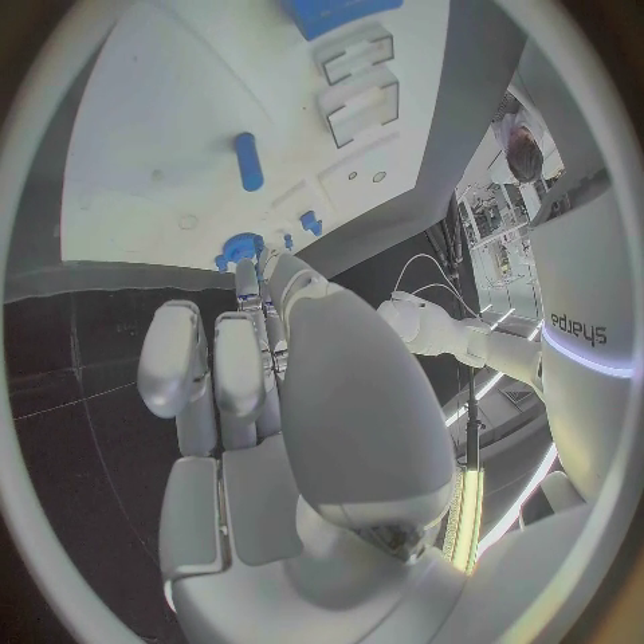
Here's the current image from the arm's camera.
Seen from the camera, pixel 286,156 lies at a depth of 6 inches.
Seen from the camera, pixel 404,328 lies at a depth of 15 inches.
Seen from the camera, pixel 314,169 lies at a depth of 7 inches.
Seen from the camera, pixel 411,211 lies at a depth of 16 inches.
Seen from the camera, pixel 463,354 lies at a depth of 17 inches.
